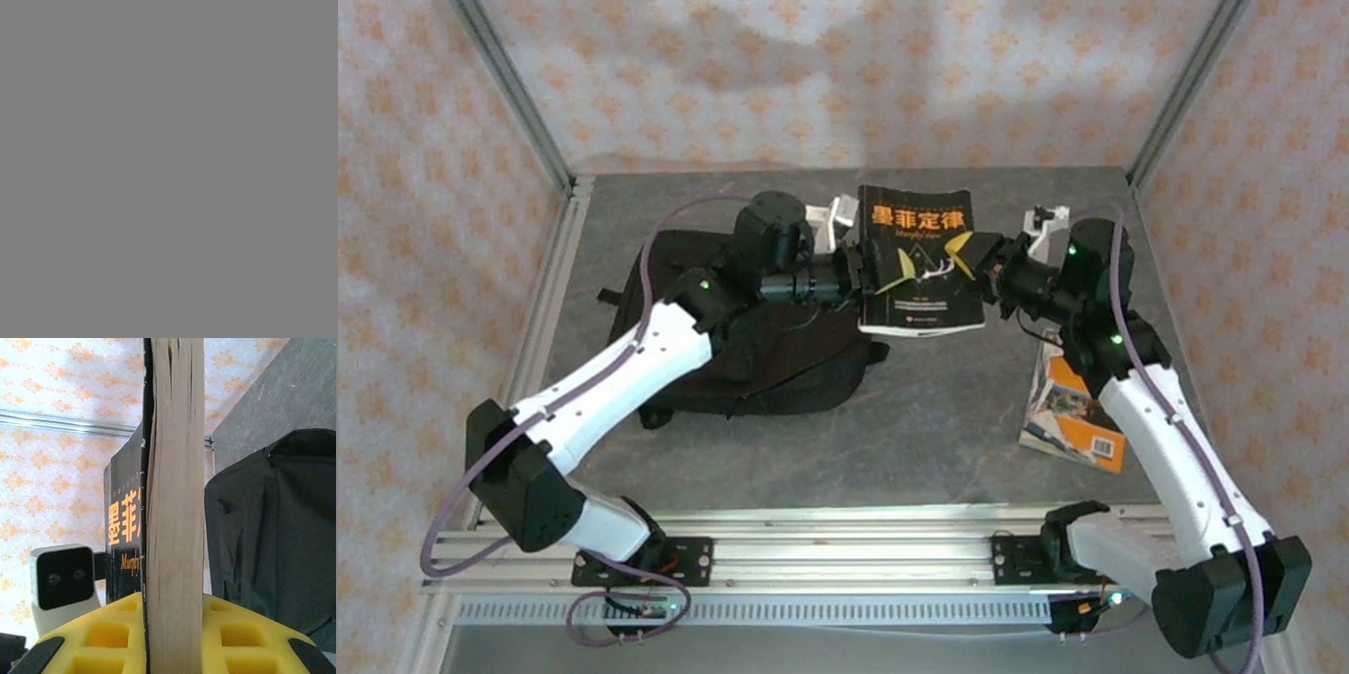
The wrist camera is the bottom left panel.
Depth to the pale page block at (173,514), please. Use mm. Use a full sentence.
Relative to the camera, the pale page block at (173,514) sits at a depth of 67 mm.
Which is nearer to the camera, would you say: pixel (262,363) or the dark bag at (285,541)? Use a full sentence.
Of pixel (262,363) and the dark bag at (285,541), the shallower in depth is the dark bag at (285,541).
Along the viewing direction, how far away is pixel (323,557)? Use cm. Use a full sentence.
Pixel (323,557) is at a depth of 29.7 cm.
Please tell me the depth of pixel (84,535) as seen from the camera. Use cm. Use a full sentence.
Pixel (84,535) lies at roughly 80.6 cm from the camera.
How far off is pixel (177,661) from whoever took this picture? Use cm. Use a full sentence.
Measured from the camera, pixel (177,661) is 6.6 cm away.
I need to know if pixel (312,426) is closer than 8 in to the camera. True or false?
False.
